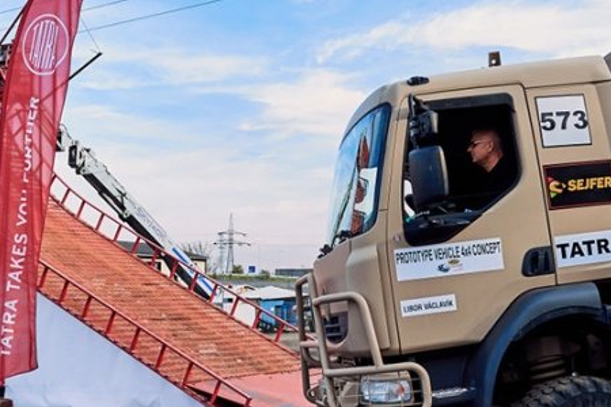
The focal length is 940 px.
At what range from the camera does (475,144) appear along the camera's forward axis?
682 cm

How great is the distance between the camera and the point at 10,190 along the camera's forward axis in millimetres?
11265

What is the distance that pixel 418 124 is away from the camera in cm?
642

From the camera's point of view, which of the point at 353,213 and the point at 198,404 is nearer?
the point at 353,213

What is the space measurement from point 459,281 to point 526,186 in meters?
0.84

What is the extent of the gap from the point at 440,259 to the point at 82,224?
16.6 m

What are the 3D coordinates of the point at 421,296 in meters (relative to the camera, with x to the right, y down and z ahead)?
(0.79, 0.64, 6.38)

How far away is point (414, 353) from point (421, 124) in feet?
5.15

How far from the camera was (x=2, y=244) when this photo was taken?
1115 centimetres

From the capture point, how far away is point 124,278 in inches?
748

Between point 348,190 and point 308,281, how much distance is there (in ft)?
3.20

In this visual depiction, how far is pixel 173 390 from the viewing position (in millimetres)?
13594

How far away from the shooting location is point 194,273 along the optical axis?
2047cm

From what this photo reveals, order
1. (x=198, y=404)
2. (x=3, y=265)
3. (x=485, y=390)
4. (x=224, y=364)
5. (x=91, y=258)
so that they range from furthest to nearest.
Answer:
(x=91, y=258) → (x=224, y=364) → (x=198, y=404) → (x=3, y=265) → (x=485, y=390)

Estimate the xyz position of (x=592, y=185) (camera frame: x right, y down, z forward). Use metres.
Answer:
(2.07, -0.13, 6.68)

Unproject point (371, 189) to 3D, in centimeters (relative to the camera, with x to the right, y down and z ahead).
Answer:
(47, -10, 663)

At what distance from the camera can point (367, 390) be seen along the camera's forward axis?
6.32m

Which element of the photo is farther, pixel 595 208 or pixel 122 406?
pixel 122 406

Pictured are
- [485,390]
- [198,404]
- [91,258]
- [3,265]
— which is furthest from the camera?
[91,258]

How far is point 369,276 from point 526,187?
1.28 m

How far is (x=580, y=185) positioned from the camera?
21.9 feet

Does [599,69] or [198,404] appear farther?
[198,404]

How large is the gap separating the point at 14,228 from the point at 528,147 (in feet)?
22.4
